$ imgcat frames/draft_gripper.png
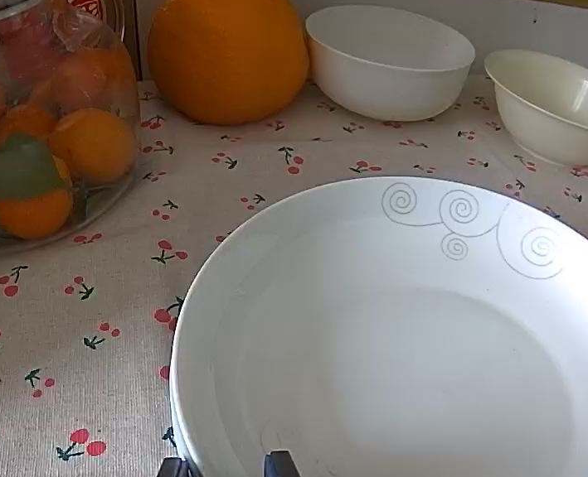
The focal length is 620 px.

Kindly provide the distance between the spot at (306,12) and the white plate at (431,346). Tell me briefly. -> Somewhere around 29.6 cm.
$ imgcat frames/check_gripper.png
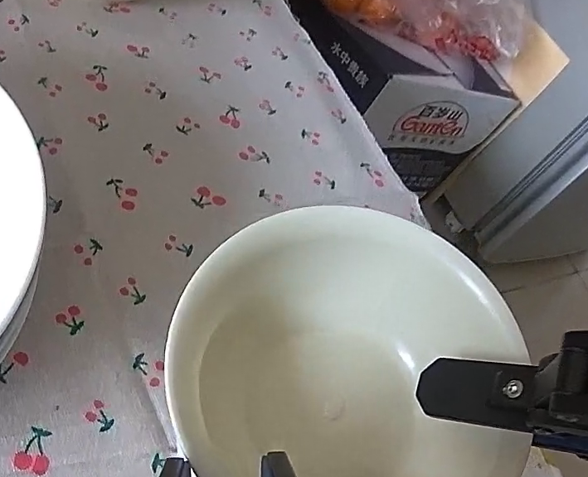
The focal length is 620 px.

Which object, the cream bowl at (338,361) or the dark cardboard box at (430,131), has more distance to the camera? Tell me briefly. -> The more distant is the dark cardboard box.
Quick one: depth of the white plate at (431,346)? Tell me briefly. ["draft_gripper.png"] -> Roughly 21.5 cm from the viewpoint.
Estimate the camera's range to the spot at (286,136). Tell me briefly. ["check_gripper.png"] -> Looks like 34.7 cm.
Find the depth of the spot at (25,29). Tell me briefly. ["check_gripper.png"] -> Depth: 30.3 cm.
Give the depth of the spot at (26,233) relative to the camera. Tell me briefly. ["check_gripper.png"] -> Looks like 18.3 cm.
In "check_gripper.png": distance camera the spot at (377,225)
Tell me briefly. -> Approximately 19.8 cm.
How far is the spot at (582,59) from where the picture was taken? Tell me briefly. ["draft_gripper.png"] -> About 49.8 cm from the camera.
